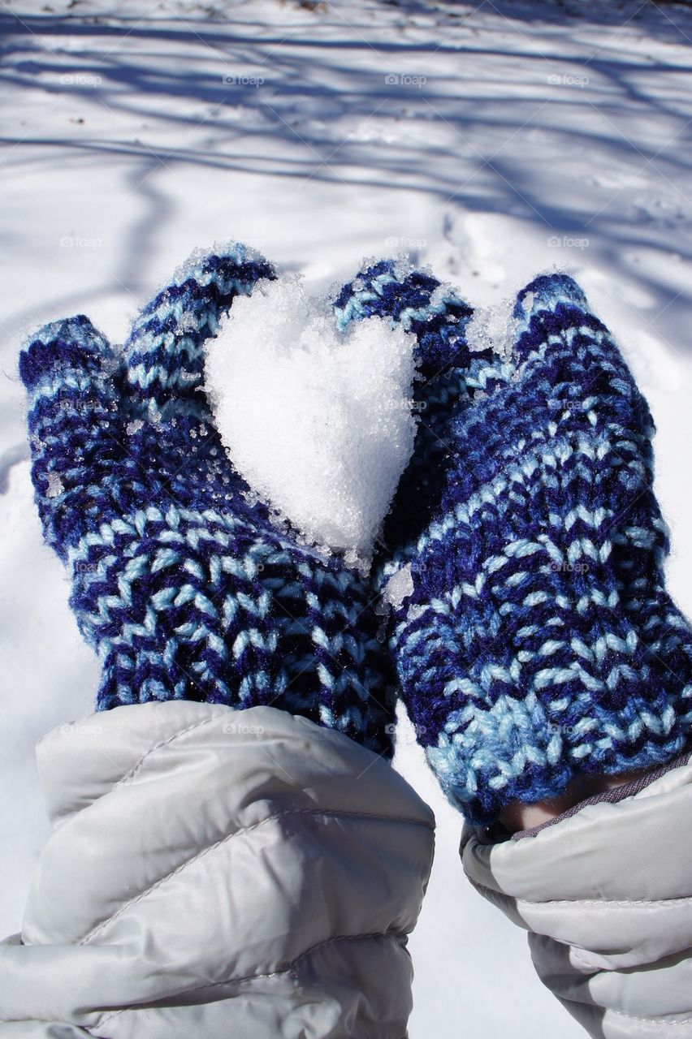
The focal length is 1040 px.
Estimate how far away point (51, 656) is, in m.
0.496
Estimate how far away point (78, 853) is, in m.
0.299
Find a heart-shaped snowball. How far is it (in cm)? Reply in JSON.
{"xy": [313, 411], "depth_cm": 38.1}
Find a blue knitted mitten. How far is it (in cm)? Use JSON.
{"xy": [186, 527], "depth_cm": 35.2}
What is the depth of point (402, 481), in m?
0.407
